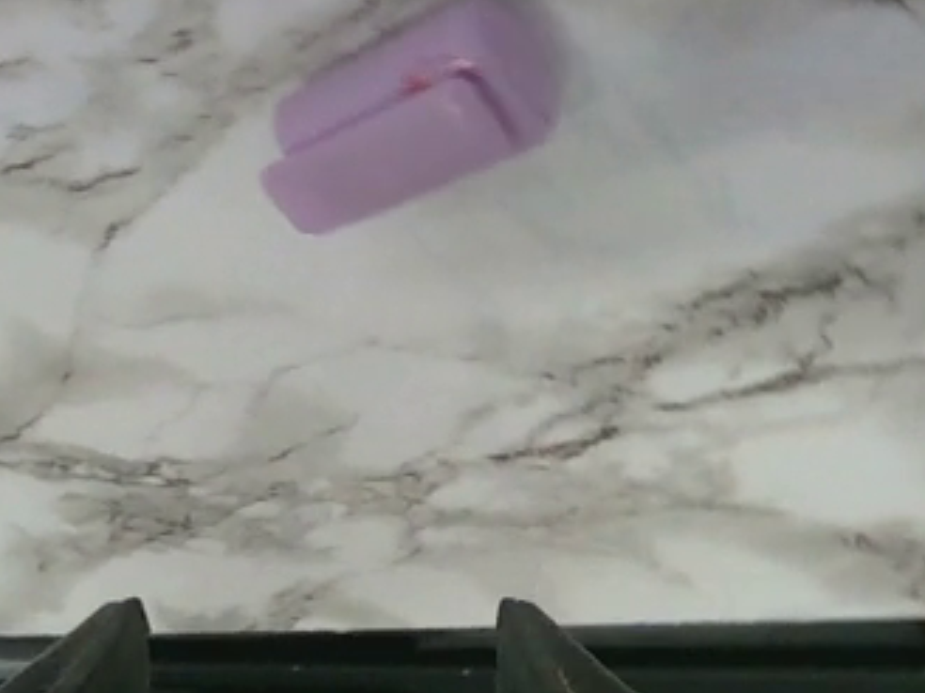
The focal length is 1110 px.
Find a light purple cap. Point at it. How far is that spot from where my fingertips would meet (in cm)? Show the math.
Where the fingertips would meet: at (320, 634), depth ≈ 14.9 cm
Light purple cap: at (410, 108), depth ≈ 16.0 cm
Ahead = object depth - fingertip depth = 16.0 - 14.9 = 1.1 cm
Right of the fingertips ≈ 1.2 cm
Down from the fingertips ≈ -7.4 cm
Distance = √(ahead² + right² + down²) = √(1.1² + 1.2² + (-7.4)²) = 7.6 cm
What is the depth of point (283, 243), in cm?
20.8
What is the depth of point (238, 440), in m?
0.262
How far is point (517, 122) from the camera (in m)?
0.158
